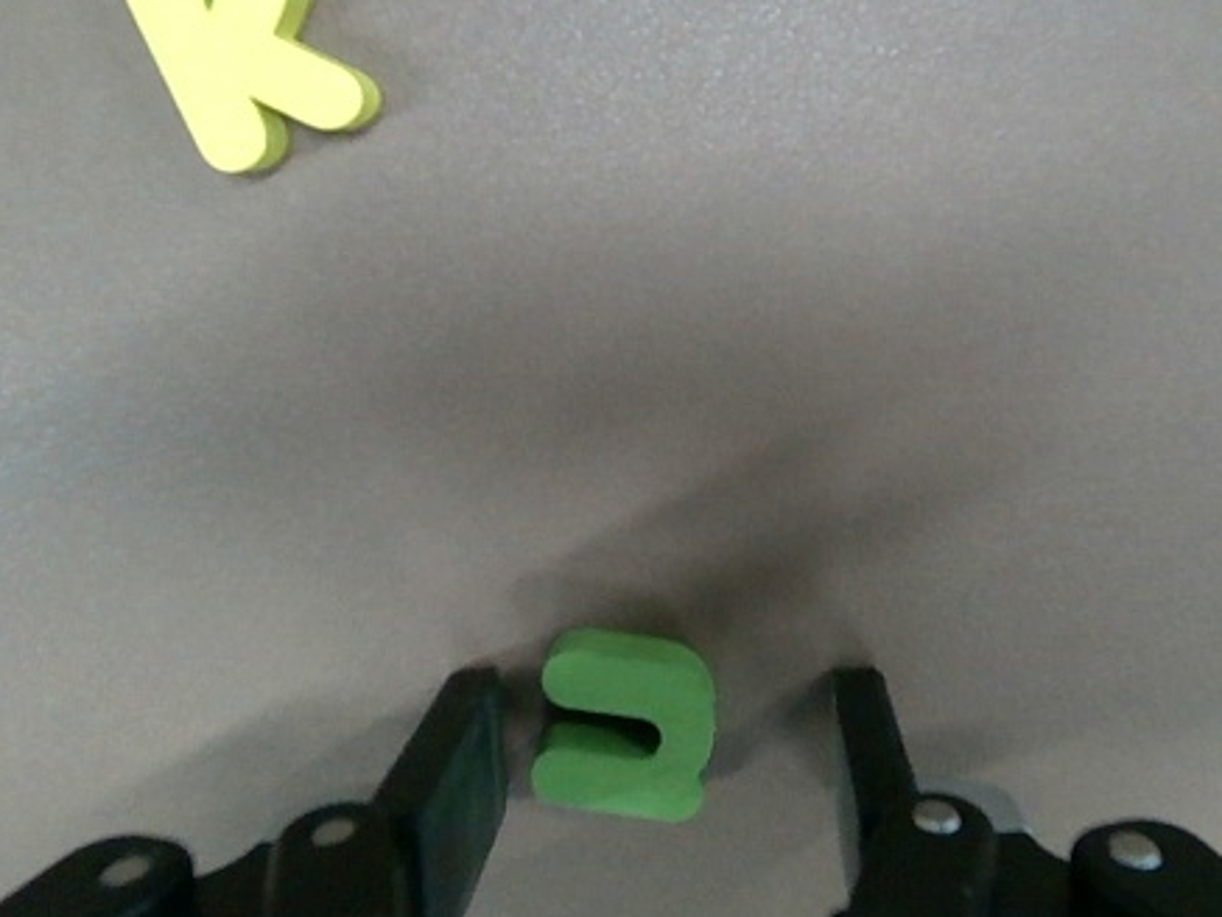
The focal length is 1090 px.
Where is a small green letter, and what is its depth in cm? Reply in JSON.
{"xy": [597, 767], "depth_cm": 14.7}
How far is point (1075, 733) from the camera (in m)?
0.154
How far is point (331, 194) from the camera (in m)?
0.142
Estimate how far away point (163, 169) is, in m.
0.141
